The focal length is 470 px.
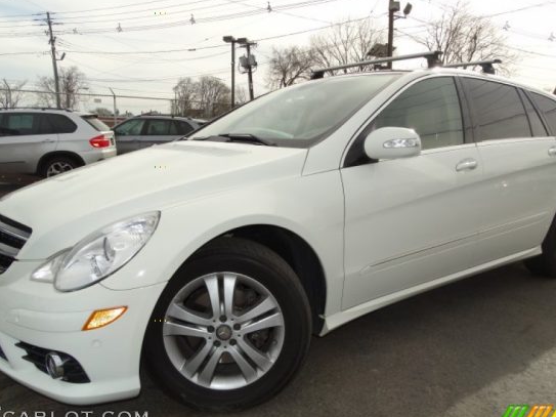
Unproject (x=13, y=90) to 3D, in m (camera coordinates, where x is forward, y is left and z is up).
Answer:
(19.18, 10.75, 4.79)

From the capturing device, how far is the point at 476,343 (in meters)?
2.96

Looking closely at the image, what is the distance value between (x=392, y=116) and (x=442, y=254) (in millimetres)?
913

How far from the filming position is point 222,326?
216cm

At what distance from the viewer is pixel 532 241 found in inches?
145

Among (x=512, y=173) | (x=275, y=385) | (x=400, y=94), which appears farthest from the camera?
(x=512, y=173)

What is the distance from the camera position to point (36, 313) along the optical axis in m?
1.88

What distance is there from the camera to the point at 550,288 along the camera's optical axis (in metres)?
3.94

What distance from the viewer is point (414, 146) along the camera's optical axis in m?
2.47

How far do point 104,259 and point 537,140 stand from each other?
3.31 metres

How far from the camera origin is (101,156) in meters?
9.34

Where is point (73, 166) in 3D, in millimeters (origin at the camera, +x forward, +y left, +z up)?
(9368, 4068, 834)

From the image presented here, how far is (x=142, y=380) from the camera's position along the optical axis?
2.58m

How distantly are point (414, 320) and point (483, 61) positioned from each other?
87.7 inches

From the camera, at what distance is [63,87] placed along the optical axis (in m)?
36.9

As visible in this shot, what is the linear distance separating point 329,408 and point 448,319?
1.41 meters

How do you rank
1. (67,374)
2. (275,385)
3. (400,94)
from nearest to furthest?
(67,374) → (275,385) → (400,94)

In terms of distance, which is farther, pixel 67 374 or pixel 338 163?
pixel 338 163

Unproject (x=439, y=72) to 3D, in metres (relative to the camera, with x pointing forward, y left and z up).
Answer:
(3.14, -1.08, 0.91)

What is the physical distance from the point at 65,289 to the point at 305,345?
1111mm

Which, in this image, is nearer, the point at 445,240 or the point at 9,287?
the point at 9,287

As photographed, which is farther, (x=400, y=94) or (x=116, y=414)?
(x=400, y=94)

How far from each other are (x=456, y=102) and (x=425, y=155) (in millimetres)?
609
